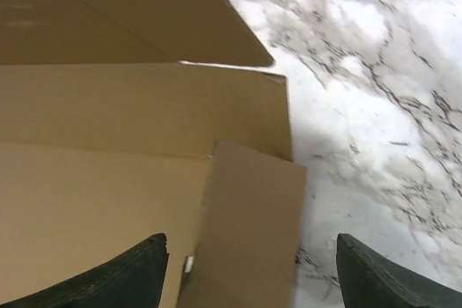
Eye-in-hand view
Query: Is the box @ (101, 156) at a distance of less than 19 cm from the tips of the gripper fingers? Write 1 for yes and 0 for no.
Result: 1
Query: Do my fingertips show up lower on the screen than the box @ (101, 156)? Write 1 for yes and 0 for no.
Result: 1
